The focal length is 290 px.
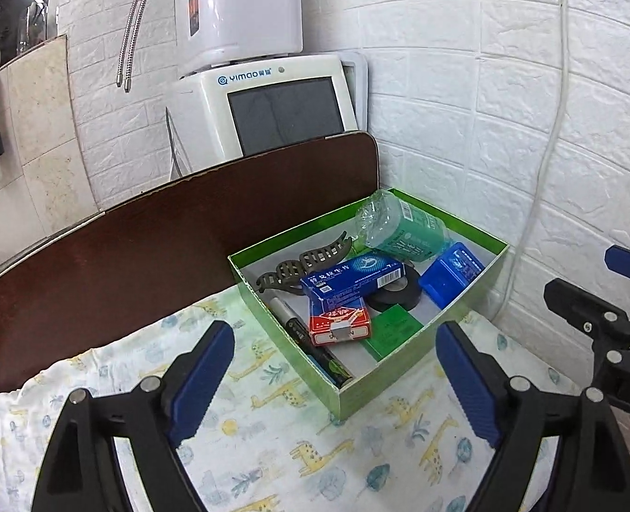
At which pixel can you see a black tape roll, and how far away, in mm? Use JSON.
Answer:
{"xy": [396, 298], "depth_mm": 318}

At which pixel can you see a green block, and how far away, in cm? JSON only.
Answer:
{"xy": [390, 330], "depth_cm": 28.4}

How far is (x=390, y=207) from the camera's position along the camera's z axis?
0.295 metres

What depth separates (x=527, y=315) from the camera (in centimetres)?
31.2

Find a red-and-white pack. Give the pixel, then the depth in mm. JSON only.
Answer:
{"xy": [340, 326], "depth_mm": 275}

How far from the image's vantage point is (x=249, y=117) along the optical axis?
1.065 feet

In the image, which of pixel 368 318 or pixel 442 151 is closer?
pixel 368 318

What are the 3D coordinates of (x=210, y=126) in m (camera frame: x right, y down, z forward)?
(-0.128, -0.154, 0.307)

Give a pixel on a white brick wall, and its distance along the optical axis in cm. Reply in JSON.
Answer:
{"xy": [550, 127], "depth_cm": 20.1}

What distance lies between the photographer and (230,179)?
29.9 cm

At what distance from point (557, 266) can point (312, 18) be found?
1.850 feet

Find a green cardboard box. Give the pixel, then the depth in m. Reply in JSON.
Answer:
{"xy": [303, 365], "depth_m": 0.235}

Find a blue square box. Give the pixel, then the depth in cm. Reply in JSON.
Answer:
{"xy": [451, 275], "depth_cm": 28.7}

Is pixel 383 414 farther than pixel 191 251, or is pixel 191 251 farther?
pixel 191 251

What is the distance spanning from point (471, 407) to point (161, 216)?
30.4cm

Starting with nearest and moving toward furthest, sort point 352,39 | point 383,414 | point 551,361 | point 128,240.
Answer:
point 383,414
point 128,240
point 551,361
point 352,39

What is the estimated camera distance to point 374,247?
320mm

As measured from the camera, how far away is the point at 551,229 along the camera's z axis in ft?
0.809

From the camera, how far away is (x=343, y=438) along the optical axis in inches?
8.56

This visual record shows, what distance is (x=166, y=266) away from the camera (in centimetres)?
29.9

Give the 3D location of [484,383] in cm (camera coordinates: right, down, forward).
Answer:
(4.8, 3.8, 6.7)

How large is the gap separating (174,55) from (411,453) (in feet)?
2.983

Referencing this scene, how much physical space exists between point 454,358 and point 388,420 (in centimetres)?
17.9
